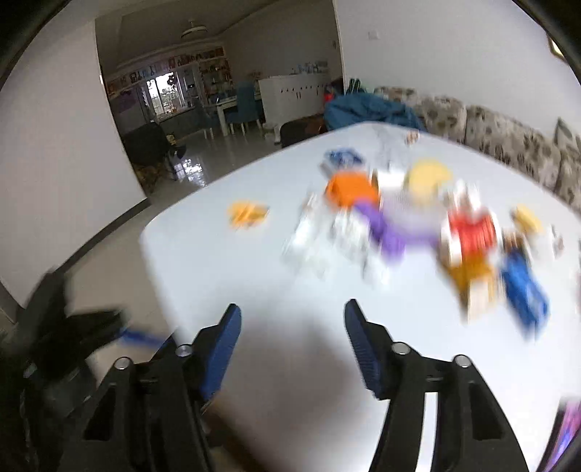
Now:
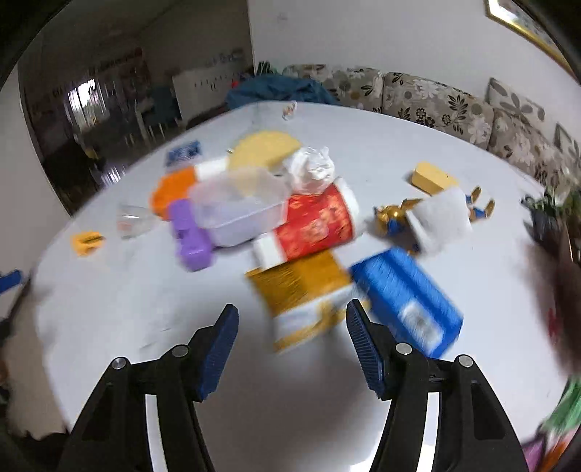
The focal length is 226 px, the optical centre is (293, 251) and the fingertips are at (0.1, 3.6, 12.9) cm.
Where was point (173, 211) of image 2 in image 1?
[365, 208]
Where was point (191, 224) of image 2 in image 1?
[388, 224]
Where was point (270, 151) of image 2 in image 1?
[437, 177]
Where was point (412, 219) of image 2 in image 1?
[527, 246]
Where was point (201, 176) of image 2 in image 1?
[379, 184]
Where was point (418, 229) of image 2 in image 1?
[529, 253]
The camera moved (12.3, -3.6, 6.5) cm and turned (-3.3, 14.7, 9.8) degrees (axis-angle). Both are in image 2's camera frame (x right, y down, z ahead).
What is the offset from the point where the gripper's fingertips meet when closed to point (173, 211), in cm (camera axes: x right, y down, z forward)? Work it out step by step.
Same point in image 1: (365, 208)
Lens distortion: too large to triangulate
Depth by eye ≈ 19.0 cm
Right of the camera ≈ -11.4 cm
Down from the camera ≈ -3.7 cm
Offset = (right, down, depth) - fingertips = (-11.4, -3.7, 19.0) - (0.1, 3.6, 12.9) = (-11.5, -7.3, 6.1) cm
Between the fingers? no
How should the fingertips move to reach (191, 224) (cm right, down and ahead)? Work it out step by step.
Same point in image 1: (388, 224)
Lens distortion: too large to triangulate
Depth by eye ≈ 17.9 cm
Right of the camera ≈ -8.8 cm
Down from the camera ≈ -2.3 cm
Offset = (right, down, depth) - fingertips = (-8.8, -2.3, 17.9) - (0.1, 3.6, 12.9) = (-8.9, -5.9, 5.0) cm
Between the fingers? no
